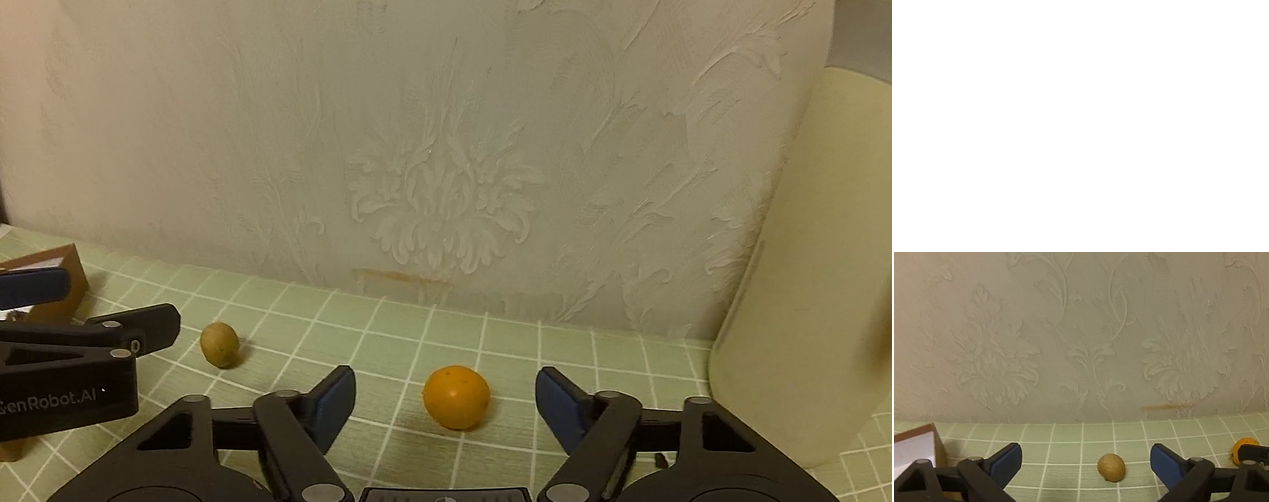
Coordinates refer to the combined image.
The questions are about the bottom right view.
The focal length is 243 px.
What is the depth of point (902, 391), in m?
0.326
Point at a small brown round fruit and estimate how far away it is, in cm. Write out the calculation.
Pixel: (1111, 468)
Opposite edges: (1100, 474), (1124, 462)
Size in pixels = sqrt((1124 - 1100)**2 + (474 - 462)**2) = 27 px
True size ~ 2.5 cm
Distance = focal length * true size / size in pixels = 243 * 2.5 / 27 = 22.5 cm
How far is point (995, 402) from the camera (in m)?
0.332
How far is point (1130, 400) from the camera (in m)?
0.325
